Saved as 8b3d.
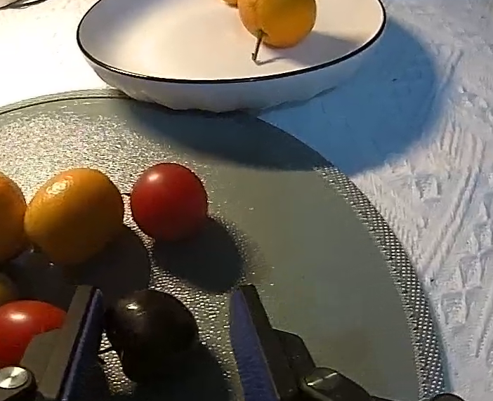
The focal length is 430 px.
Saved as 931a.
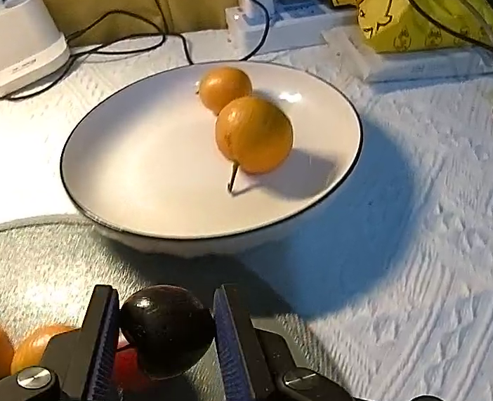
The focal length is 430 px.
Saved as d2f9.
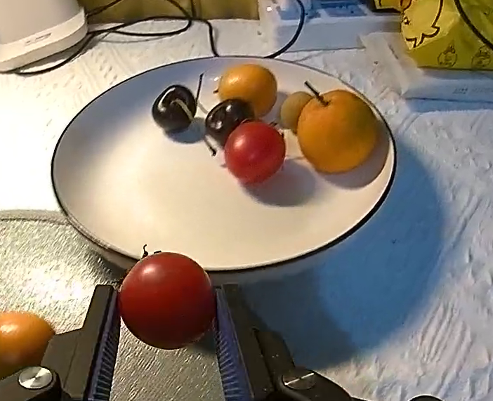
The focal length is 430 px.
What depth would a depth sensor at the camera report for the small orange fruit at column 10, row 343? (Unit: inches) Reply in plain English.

It's 5.3 inches away.

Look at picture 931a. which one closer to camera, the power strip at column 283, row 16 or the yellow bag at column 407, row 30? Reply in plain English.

The yellow bag sits closer.

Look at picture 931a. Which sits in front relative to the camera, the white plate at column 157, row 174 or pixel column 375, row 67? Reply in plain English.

The white plate at column 157, row 174 is nearer.

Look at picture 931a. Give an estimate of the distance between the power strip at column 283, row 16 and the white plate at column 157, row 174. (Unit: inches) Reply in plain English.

Roughly 8.3 inches in a straight line.

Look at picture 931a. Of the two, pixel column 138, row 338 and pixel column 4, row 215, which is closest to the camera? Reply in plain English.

Going with pixel column 138, row 338.

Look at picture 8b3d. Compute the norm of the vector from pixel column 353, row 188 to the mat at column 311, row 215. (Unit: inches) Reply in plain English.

Straight line: 0.9 inches.

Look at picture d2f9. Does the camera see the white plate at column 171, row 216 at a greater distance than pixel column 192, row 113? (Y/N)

N

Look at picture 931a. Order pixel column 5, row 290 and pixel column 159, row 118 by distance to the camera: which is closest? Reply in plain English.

Pixel column 5, row 290 is in front.

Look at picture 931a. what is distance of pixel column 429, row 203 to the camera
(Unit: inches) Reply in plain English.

Roughly 9.0 inches from the viewpoint.

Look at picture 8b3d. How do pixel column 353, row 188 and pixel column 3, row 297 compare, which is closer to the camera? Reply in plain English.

That would be pixel column 3, row 297.

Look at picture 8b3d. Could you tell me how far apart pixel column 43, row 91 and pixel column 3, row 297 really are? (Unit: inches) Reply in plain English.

They're about 6.1 inches apart.

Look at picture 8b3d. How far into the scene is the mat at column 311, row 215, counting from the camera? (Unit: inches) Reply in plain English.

Around 6.4 inches.

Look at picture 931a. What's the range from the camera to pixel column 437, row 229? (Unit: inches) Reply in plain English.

About 8.5 inches.

